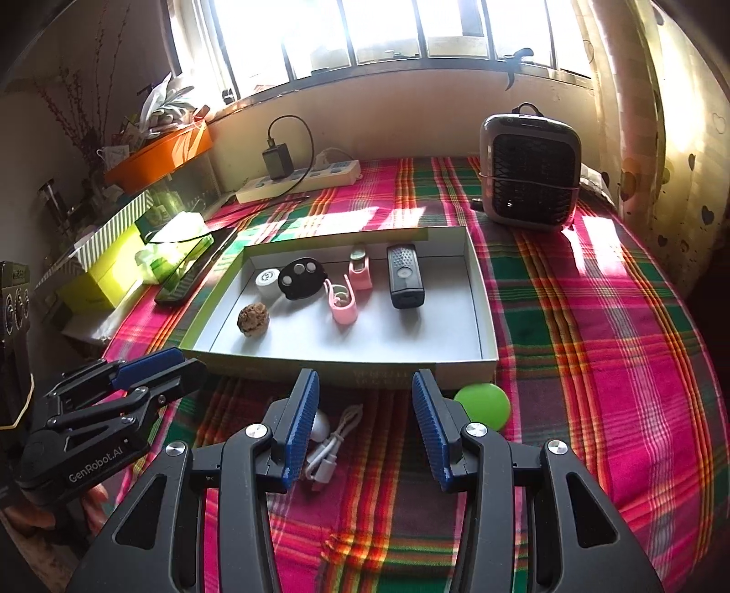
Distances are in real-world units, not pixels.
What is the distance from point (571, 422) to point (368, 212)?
13.19 inches

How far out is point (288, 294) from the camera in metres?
0.26

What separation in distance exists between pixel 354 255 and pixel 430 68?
0.45 meters

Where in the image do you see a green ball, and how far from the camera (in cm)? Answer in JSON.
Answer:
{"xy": [485, 405], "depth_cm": 13.6}

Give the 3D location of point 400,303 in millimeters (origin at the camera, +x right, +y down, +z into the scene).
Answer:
(30, -2, 225)

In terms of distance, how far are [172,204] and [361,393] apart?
571 millimetres

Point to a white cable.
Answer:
(331, 449)

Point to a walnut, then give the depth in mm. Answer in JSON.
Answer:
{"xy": [253, 318], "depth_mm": 224}

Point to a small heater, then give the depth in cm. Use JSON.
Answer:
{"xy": [529, 169], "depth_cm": 23.1}

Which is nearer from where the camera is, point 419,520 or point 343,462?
point 419,520

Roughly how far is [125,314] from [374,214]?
0.42 m

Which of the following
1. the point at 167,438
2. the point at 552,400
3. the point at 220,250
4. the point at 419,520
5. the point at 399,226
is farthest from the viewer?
the point at 220,250

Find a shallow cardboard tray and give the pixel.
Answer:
[484, 319]

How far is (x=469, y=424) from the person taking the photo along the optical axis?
79 mm

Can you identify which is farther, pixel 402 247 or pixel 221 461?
pixel 402 247

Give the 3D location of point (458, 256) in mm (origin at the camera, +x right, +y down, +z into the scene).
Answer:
(95, -50, 266)

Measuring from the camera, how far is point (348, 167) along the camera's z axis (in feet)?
1.51

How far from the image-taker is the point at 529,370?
17.2cm

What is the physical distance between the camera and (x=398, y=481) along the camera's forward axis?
0.465 ft

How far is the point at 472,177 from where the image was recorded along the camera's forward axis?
0.42 meters

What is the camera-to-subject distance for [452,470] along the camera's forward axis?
0.07m

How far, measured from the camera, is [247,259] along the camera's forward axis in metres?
0.30
